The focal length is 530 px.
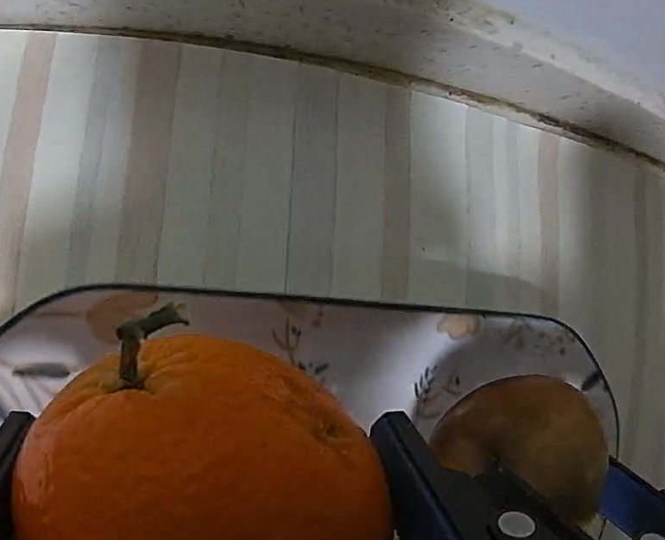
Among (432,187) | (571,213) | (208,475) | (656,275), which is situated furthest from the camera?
(656,275)

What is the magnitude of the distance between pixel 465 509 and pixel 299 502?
3.0 cm

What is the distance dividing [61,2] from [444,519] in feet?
0.684

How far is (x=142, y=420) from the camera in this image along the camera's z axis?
76 mm

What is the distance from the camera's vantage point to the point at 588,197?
26.0 cm

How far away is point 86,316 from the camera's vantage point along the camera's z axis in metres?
0.147

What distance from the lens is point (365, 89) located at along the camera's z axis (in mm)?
214

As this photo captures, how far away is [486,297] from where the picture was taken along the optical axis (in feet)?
0.745

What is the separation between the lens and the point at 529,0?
19.4cm

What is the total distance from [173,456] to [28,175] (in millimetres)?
137

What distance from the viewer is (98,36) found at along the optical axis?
17.5 cm

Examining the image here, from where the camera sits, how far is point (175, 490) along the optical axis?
0.070m

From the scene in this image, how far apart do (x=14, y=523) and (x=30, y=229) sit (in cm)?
11.7

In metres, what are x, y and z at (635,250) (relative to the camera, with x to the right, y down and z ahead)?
(0.181, -0.012, 0.274)

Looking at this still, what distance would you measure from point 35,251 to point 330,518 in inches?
5.52

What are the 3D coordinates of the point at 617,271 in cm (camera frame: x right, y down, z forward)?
(16.2, 0.0, 26.5)

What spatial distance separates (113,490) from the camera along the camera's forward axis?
0.070m

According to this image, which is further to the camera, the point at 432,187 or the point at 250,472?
the point at 432,187

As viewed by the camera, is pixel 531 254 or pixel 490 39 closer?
pixel 490 39

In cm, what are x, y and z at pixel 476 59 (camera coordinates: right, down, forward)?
(6.7, -9.0, 21.5)

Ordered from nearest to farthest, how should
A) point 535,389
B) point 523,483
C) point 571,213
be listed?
1. point 523,483
2. point 535,389
3. point 571,213

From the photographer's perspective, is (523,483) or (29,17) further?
(29,17)

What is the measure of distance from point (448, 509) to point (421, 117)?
177 mm
